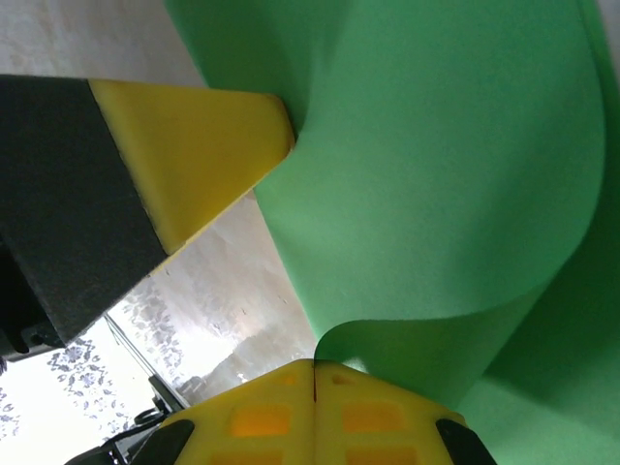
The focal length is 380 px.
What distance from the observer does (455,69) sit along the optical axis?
64 mm

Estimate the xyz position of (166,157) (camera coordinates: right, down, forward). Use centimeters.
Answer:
(-2.8, -1.6, 7.5)

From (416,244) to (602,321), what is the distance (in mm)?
36

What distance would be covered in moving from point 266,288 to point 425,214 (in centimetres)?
8.7

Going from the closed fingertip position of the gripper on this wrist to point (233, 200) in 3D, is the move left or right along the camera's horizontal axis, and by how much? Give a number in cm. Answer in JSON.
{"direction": "left", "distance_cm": 1.8}

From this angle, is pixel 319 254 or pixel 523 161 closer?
pixel 523 161

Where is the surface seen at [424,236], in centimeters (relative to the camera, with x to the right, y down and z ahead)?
(2.5, 0.0, 8.2)

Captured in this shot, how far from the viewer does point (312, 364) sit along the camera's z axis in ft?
0.283

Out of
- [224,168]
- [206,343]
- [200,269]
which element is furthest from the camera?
[206,343]

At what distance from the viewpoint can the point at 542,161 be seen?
0.060 metres

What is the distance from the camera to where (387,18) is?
6.9 centimetres

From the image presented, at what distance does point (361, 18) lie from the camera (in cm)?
7.3

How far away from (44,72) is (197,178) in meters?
0.276

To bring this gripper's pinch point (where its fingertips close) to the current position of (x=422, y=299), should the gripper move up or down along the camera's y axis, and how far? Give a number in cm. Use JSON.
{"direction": "up", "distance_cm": 2.0}

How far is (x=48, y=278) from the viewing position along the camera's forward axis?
0.244ft

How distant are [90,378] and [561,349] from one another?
2.519ft

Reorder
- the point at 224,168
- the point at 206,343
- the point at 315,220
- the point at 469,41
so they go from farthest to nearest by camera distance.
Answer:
the point at 206,343
the point at 315,220
the point at 224,168
the point at 469,41

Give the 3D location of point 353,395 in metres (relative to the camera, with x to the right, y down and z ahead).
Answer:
(0.008, 0.030, 0.072)

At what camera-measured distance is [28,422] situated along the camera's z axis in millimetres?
602

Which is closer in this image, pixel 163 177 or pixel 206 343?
pixel 163 177

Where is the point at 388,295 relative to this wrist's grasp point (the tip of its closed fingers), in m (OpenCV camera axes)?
(0.020, -0.020, 0.005)

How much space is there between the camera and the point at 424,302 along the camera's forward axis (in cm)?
9.0

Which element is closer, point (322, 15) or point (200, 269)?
point (322, 15)

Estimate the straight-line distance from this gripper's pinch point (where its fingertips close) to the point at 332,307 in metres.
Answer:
0.032

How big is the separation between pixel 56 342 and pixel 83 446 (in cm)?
75.9

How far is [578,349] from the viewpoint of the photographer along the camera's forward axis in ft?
0.220

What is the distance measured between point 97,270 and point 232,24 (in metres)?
0.072
